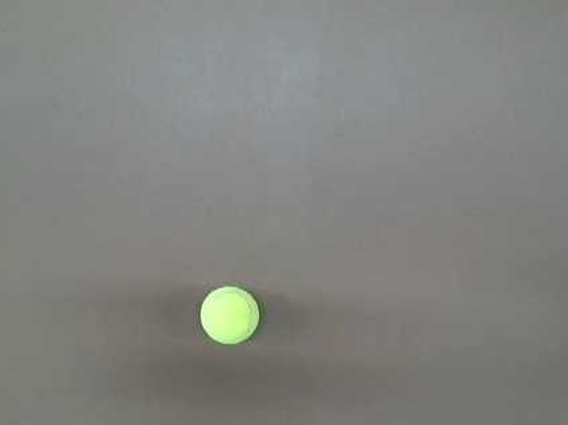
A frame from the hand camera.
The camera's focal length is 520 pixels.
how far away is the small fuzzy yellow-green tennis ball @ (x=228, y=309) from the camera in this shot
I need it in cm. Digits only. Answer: 57.1
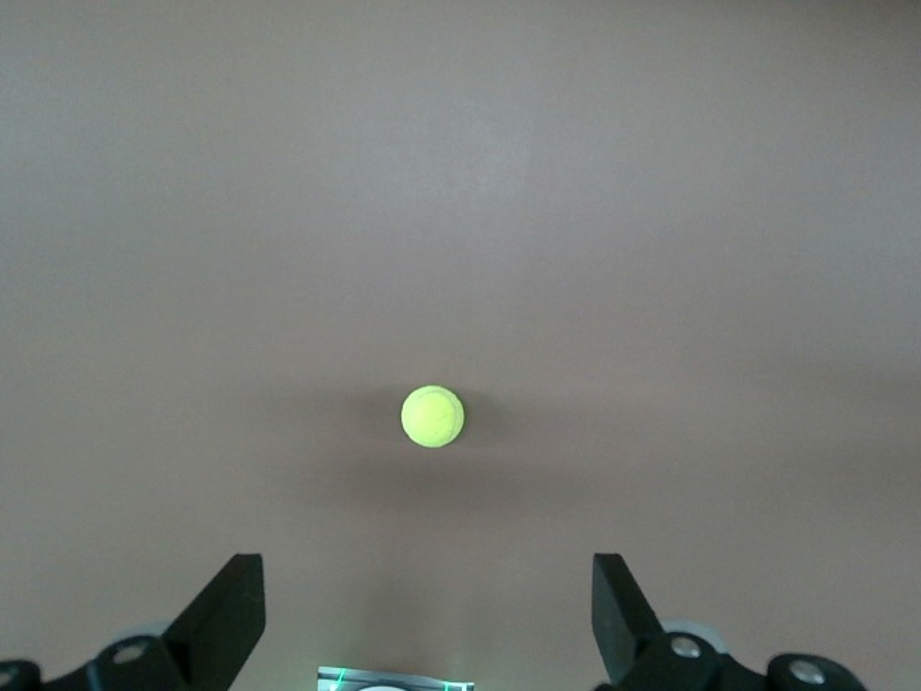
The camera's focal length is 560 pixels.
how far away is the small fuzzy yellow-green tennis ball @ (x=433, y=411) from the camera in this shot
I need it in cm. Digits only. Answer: 57.1
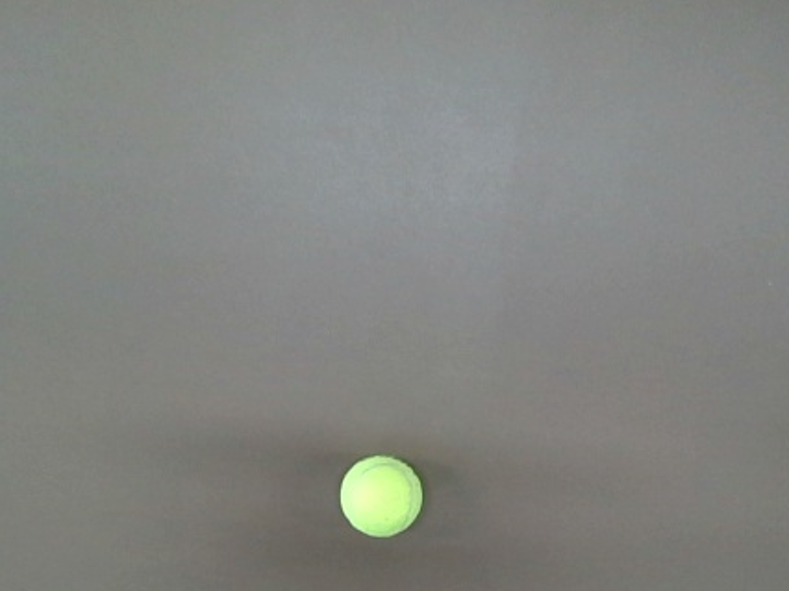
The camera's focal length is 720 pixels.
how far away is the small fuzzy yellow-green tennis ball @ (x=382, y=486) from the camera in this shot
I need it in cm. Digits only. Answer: 56.0
